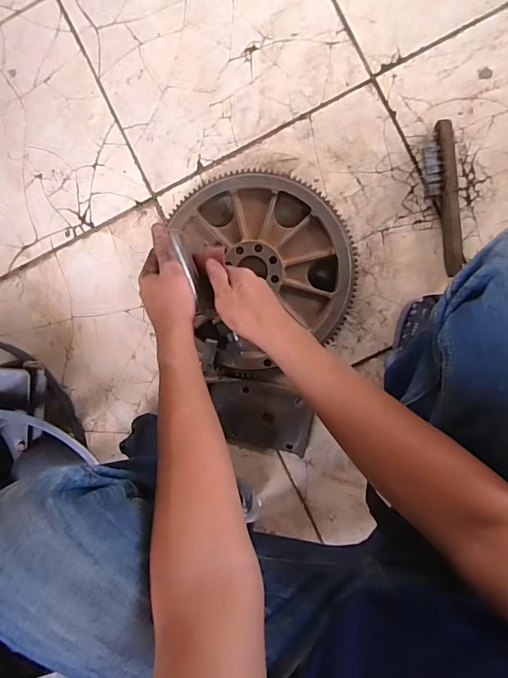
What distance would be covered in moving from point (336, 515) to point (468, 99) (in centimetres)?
70.1

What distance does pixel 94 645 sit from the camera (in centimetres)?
27.2

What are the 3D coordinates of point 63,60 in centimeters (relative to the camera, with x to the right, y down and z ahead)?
(-33.1, -48.2, 71.3)

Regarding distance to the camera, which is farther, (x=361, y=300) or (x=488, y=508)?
(x=361, y=300)

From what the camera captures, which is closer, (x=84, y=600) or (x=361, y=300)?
(x=84, y=600)

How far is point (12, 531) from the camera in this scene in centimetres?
26.8

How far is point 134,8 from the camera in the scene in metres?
0.707

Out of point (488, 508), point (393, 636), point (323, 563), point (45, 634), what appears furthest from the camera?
point (323, 563)

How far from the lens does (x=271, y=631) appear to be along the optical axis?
13.80 inches

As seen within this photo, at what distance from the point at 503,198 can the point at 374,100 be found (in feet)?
0.844

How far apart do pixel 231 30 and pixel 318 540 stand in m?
0.852

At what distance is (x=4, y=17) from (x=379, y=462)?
938mm

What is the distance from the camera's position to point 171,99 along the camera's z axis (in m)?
0.710

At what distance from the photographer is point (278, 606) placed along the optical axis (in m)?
0.361

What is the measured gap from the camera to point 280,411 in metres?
0.692

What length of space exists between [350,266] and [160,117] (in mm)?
409

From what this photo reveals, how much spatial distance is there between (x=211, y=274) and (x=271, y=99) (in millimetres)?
409

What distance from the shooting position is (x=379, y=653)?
1.114 feet

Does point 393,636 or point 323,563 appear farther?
point 323,563

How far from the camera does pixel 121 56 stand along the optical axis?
2.334 ft

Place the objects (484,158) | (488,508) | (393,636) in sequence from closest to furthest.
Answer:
(488,508), (393,636), (484,158)

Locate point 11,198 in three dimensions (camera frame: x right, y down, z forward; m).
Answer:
(-0.426, -0.246, 0.718)

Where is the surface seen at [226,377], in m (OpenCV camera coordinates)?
(-0.045, 0.062, 0.678)
